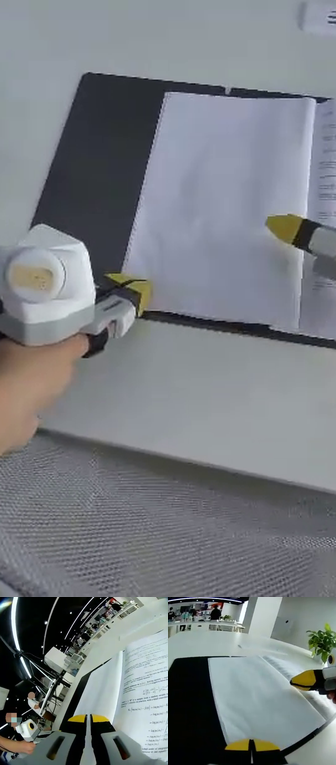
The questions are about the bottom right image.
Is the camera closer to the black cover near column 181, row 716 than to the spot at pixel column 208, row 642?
Yep.
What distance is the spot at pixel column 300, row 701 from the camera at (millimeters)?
Approximately 199 mm.
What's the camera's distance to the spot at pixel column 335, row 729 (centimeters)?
Roughly 16 cm from the viewpoint.
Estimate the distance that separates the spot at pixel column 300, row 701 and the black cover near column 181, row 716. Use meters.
Around 0.22 m, point to point.
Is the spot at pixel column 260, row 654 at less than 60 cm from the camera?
Yep.
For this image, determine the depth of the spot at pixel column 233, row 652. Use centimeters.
It's about 38 cm away.
